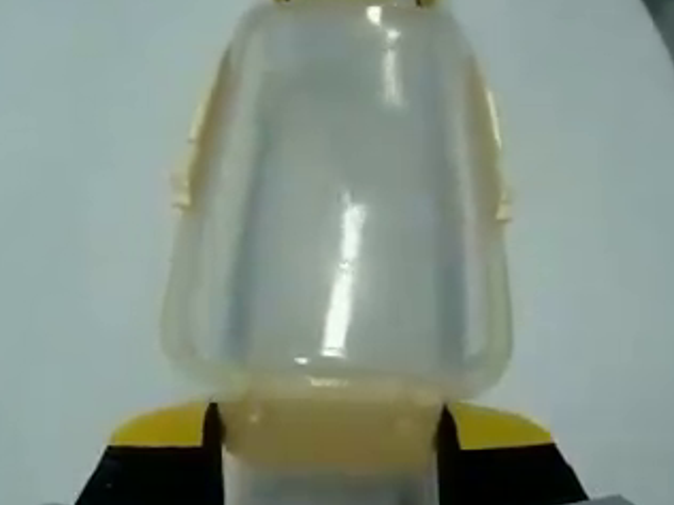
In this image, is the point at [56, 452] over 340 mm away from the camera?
no

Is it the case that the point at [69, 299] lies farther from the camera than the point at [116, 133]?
no

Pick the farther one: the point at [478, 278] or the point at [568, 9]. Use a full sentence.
Of the point at [478, 278] and the point at [568, 9], the more remote from the camera is the point at [568, 9].

